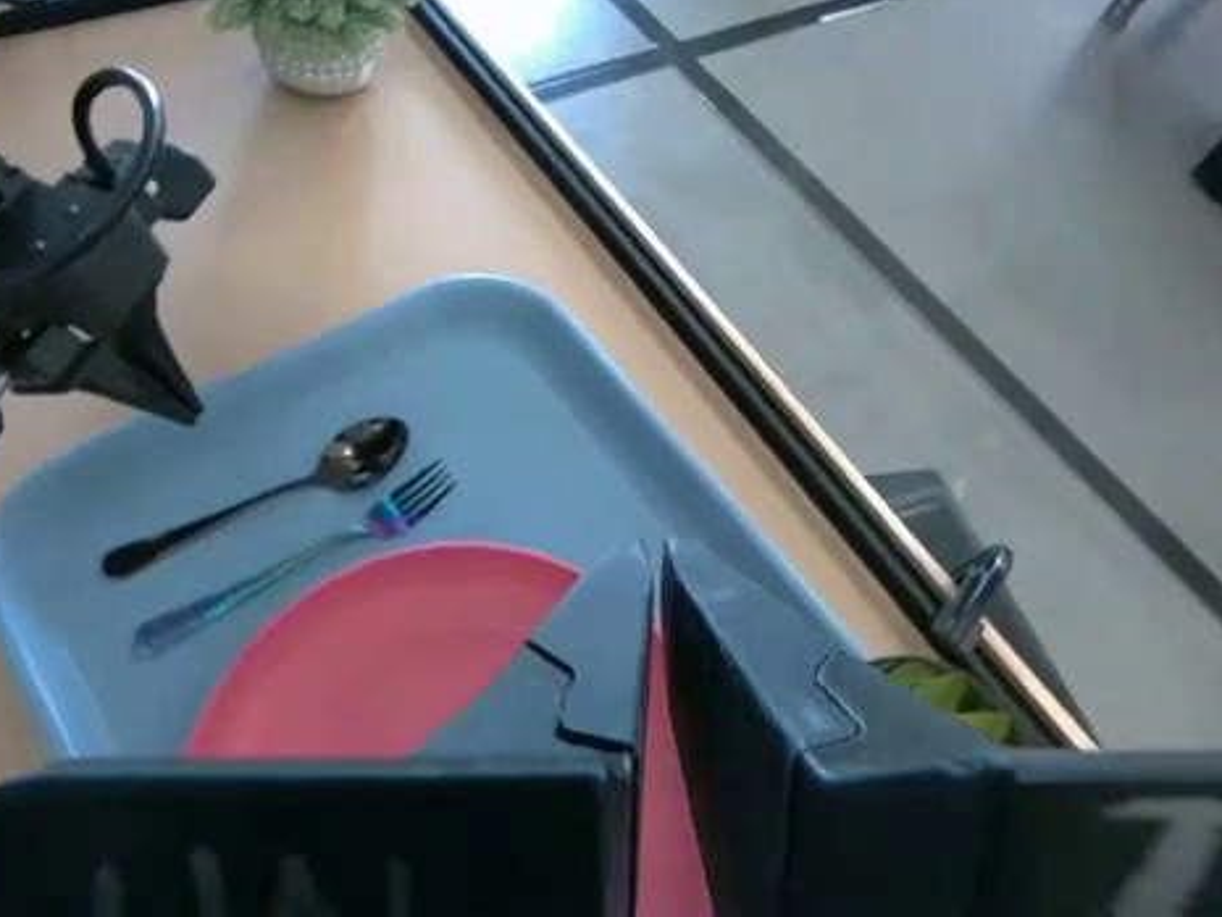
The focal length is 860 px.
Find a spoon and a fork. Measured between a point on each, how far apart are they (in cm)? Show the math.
Spoon: at (363, 453), depth ≈ 50.5 cm
Fork: at (403, 508), depth ≈ 49.5 cm
Difference across the image ≈ 4.1 cm
Depth difference = 50.5 − 49.5 = 1.0 cm
Straight-line distance = √(difference across the image² + depth difference²) = √(4.1² + 1.0²) = 4.2 cm
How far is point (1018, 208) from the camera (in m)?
2.272
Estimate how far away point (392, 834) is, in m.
0.035
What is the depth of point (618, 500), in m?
0.529
